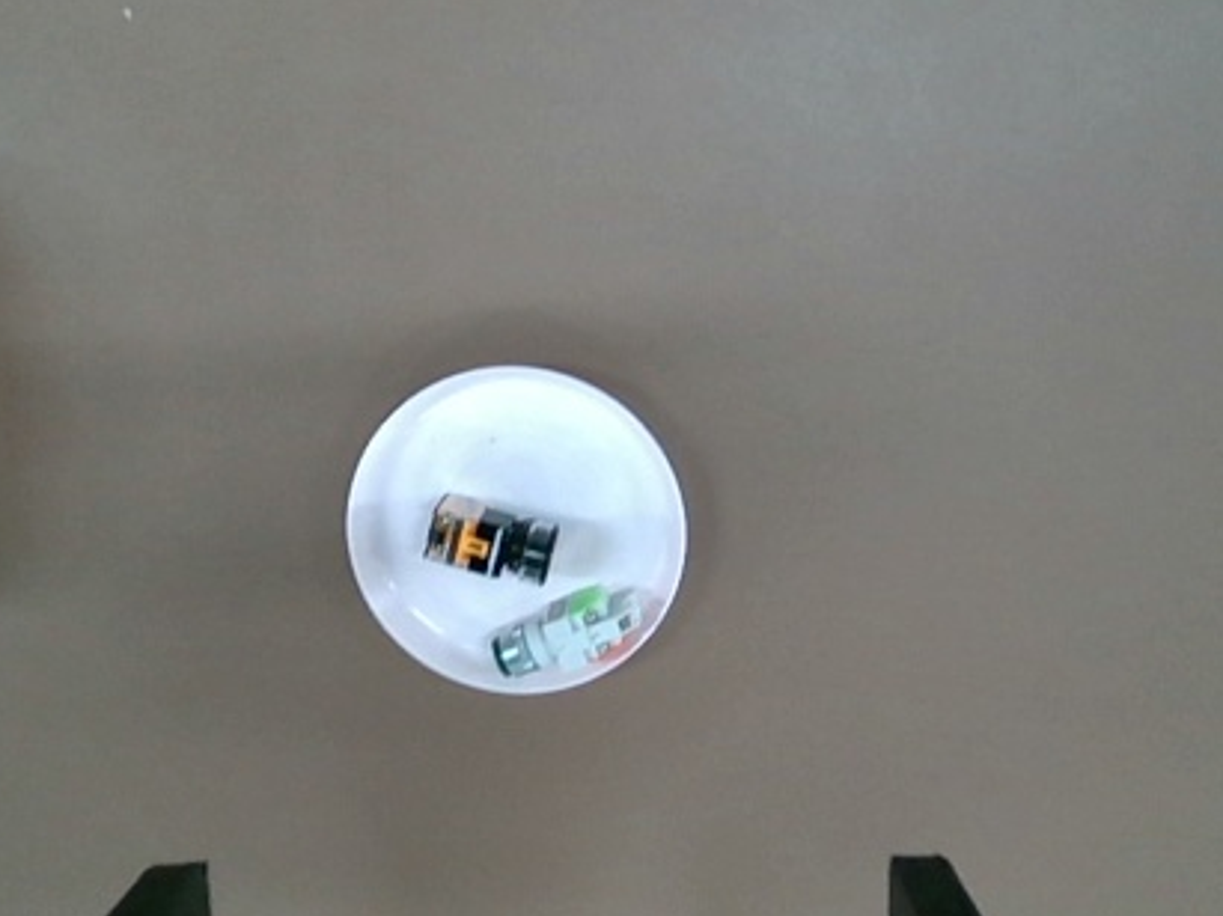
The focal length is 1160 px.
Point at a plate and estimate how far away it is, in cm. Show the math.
Pixel: (543, 444)
Endpoints: (397, 411), (637, 650)
Apparent size = sqrt((637 - 397)**2 + (650 - 411)**2) = 339 px
Real size ~ 18.3 cm
Distance = focal length * real size / apparent size = 1160 * 18.3 / 339 = 62.6 cm
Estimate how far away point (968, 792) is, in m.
0.664
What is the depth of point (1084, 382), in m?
0.606
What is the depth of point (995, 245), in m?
0.593
